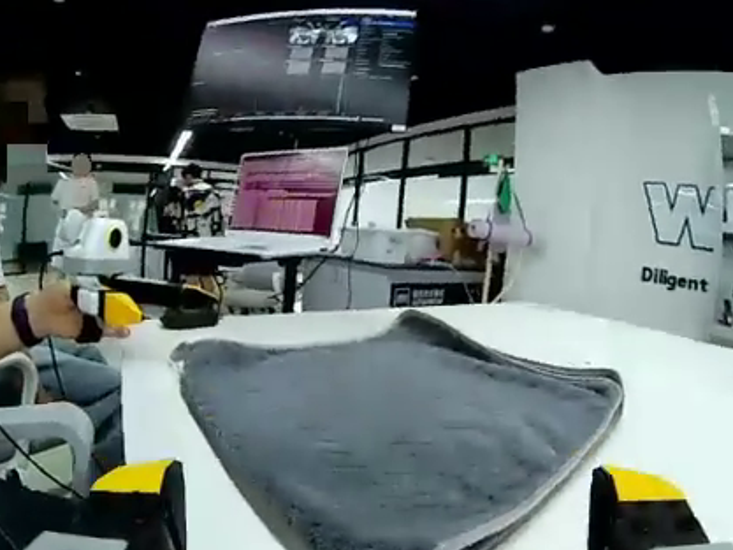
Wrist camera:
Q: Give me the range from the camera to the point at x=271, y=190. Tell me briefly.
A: The point at x=271, y=190 lies at roughly 93.4 centimeters from the camera.
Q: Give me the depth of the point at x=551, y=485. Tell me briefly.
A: From the viewpoint of this photo, the point at x=551, y=485 is 18.5 centimeters away.
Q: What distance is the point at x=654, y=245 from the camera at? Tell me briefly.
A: The estimated depth of the point at x=654, y=245 from the camera is 201.3 centimeters.
